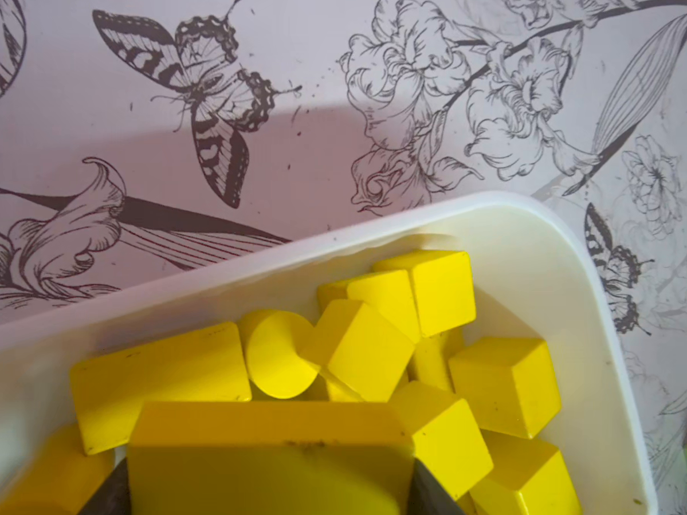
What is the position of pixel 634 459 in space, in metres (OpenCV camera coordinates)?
(0.108, 0.072, 0.170)

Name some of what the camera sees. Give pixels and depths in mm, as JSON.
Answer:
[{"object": "tub", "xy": [544, 257], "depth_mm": 169}, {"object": "yellow block", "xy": [263, 496], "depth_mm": 77}]

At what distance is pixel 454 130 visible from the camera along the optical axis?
9.10 inches

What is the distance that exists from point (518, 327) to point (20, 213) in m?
0.22

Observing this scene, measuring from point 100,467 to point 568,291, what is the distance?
0.18 meters

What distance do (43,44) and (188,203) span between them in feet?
0.27

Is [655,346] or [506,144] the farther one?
[655,346]

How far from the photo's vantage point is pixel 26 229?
5.13 inches

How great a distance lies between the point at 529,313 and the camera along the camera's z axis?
18.7cm

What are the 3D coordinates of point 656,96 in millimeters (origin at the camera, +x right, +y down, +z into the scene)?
(211, -104, 314)

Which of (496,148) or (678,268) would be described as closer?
(496,148)

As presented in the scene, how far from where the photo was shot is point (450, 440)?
6.02 inches

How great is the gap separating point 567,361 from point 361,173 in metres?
0.12

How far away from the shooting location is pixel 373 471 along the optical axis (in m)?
0.08

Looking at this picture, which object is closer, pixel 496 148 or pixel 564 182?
pixel 496 148

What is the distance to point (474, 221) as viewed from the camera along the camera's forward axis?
0.509 ft

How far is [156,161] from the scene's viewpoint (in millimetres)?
155

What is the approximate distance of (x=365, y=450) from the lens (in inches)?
3.20
